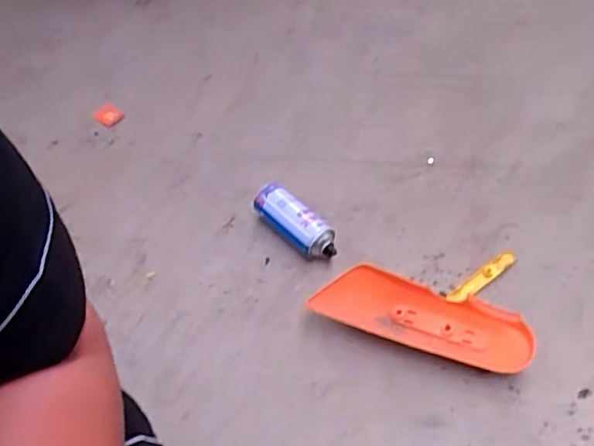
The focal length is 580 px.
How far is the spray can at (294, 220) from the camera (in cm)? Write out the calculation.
Edges: (259, 191), (335, 255)
True span ≈ 17.1 cm
Span in pixels = √((335 − 259)² + (255 − 191)²) = 99 px
Distance from the camera = focal length × true span / span in pixels = 580 × 17.1 / 99 = 100.2 cm
